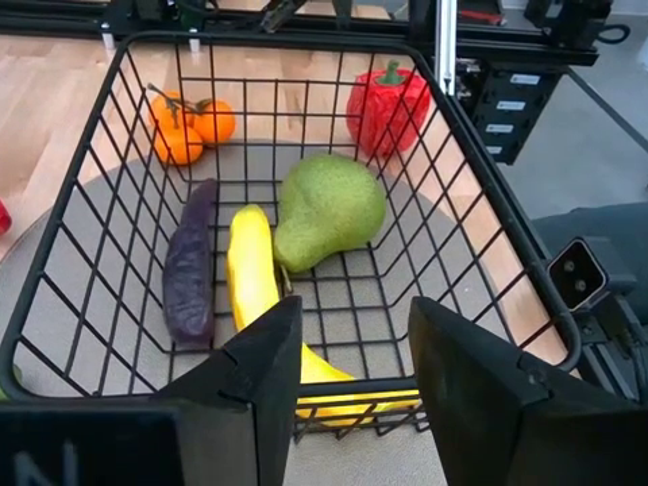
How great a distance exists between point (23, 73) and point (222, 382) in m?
0.598

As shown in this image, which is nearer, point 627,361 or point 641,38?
point 627,361

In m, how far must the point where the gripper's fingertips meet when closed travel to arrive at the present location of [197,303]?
0.210

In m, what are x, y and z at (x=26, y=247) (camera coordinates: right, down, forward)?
(-0.236, 0.004, 0.339)

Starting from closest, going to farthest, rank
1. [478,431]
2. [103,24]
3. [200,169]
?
[478,431] < [200,169] < [103,24]

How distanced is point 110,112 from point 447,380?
0.504m

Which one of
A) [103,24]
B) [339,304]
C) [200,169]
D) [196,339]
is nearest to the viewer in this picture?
[196,339]

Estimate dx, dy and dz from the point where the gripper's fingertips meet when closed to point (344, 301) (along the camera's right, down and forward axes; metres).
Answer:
(0.008, 0.025, 0.230)

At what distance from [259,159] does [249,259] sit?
0.559 feet

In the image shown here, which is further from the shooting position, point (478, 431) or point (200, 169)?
point (200, 169)

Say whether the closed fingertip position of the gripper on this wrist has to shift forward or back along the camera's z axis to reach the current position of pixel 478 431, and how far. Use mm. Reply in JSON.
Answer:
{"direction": "back", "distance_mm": 40}

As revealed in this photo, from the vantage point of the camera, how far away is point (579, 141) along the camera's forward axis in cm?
186.9

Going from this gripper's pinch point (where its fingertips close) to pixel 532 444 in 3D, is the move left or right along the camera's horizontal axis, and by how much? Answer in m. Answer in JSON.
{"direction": "right", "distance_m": 0.019}

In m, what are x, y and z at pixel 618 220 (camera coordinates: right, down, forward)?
(0.409, -0.031, 0.611)

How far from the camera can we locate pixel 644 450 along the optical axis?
0.039 meters

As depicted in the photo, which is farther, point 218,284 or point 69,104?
point 69,104

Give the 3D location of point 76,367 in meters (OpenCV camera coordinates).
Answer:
(-0.169, 0.085, 0.291)

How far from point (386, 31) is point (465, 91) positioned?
149 millimetres

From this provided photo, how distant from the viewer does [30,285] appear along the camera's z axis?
6.88 inches

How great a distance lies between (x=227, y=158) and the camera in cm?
43.8

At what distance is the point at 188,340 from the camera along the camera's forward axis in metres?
0.288

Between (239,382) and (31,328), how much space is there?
304mm

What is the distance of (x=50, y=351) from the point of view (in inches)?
11.33

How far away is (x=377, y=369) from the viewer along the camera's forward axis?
12.04 inches

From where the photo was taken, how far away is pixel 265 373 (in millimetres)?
67

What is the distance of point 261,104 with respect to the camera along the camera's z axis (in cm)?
52.0
